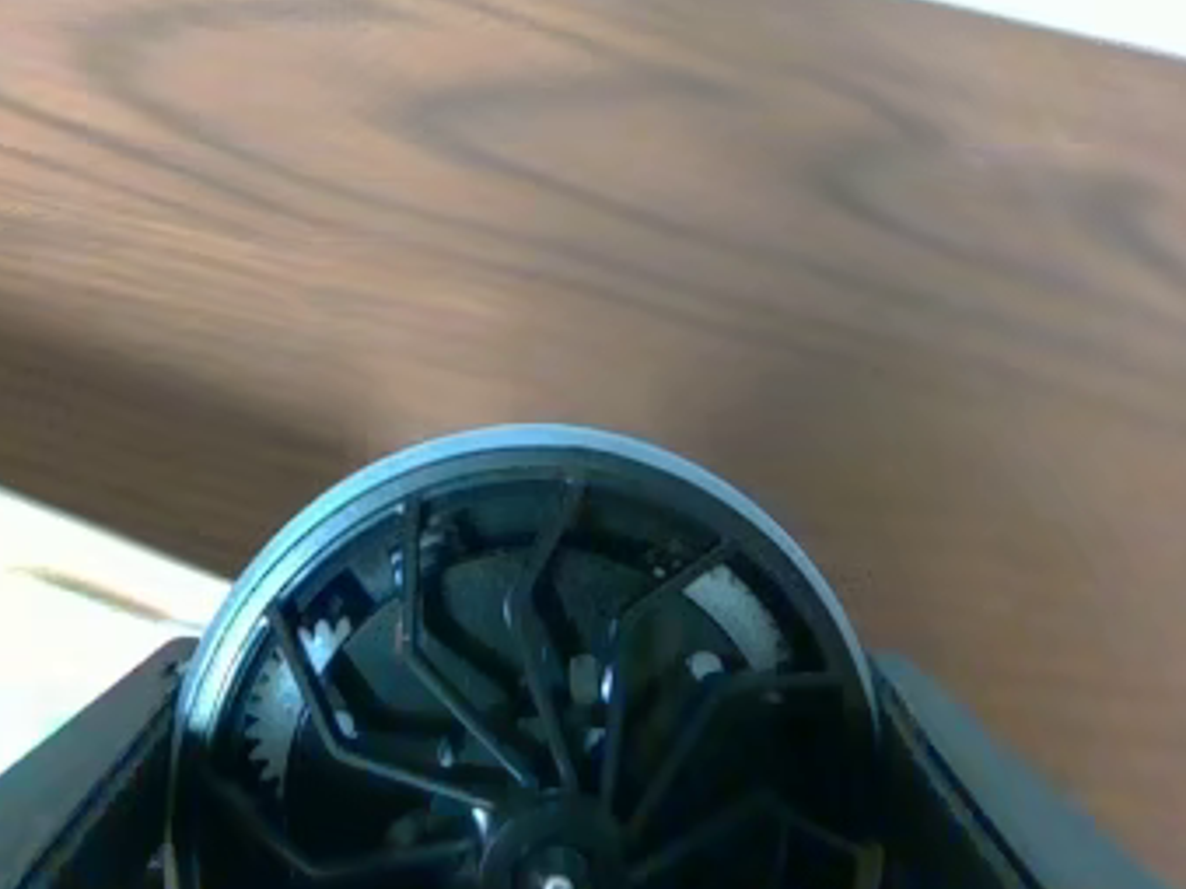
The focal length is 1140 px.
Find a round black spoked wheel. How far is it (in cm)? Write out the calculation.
Pixel: (523, 747)
Edge pixels: (183, 691), (869, 691)
Span in the image = 869 - 183 = 686 px
Real span: about 4.7 cm
Depth = focal length * real span / span in the image = 1140 * 4.7 / 686 = 7.8 cm
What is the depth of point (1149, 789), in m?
0.29
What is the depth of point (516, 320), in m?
0.34
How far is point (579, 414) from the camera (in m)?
0.33
